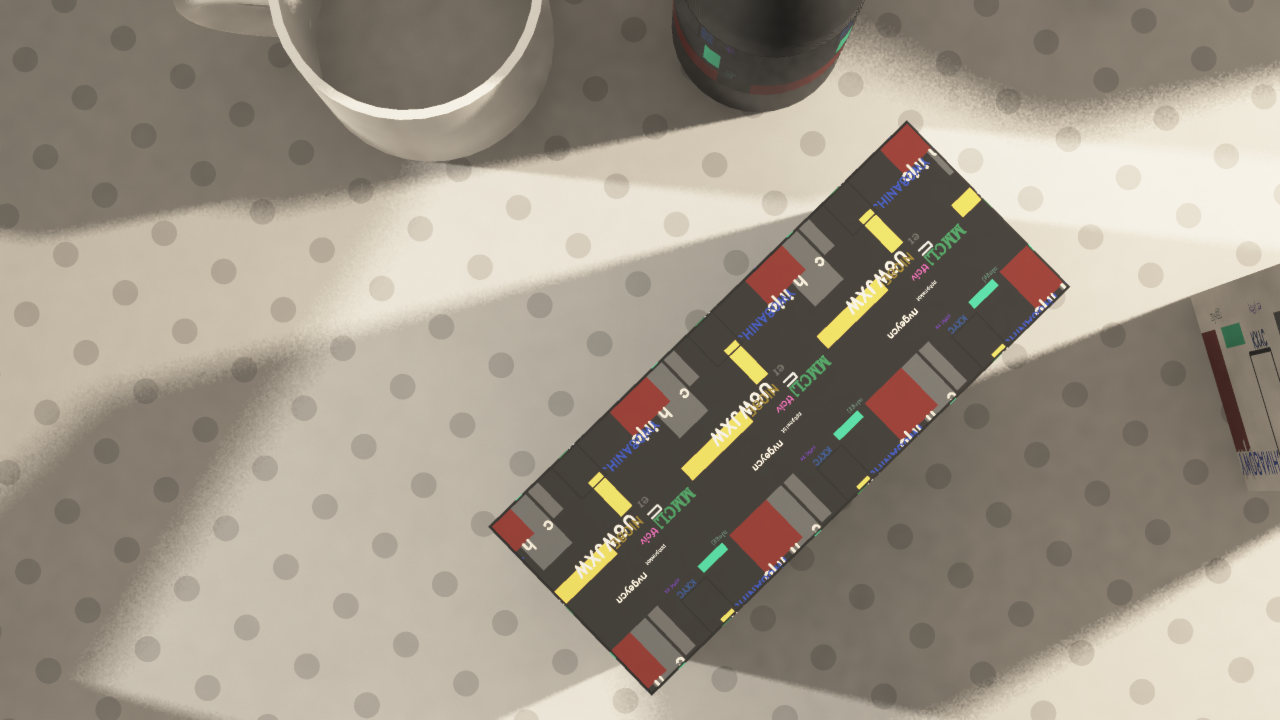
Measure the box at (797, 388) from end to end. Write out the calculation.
True span ~ 15.7 cm
Edge pixels: (570, 611), (987, 203)
Span in pixels = sqrt((987 - 570)**2 + (611 - 203)**2) = 583 px
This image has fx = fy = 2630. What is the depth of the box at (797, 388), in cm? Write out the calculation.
Depth = focal length * true span / span in pixels = 2630 * 15.7 / 583 = 70.8 cm
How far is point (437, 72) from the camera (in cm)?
90.7
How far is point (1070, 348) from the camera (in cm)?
90.6
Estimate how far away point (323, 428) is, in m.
0.91
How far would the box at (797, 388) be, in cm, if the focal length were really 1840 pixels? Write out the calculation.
Depth = focal length * true span / span in pixels = 1840 * 15.7 / 583 = 49.6 cm
